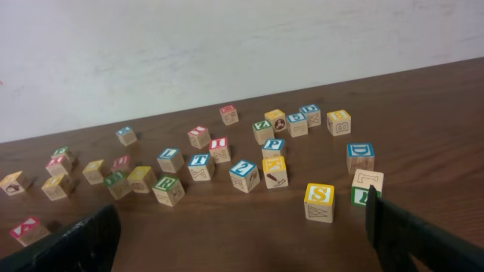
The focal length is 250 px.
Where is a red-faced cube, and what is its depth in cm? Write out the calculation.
Pixel: (219, 149)
Opposite edges: (217, 139), (221, 162)
Size in the image = √((221 - 217)² + (162 - 139)²) = 23 px
Real size ≈ 4.0 cm
Distance from the camera = focal length × real size / size in the image = 250 × 4.0 / 23 = 43.5 cm
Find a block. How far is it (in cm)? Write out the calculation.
Pixel: (320, 192)
Opposite edges: (317, 220), (321, 184)
Size in the image = √((321 - 317)² + (220 - 184)²) = 36 px
Real size ≈ 4.1 cm
Distance from the camera = focal length × real size / size in the image = 250 × 4.1 / 36 = 28.5 cm
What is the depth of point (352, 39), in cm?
54.2
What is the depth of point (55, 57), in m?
0.60
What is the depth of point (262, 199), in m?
0.33
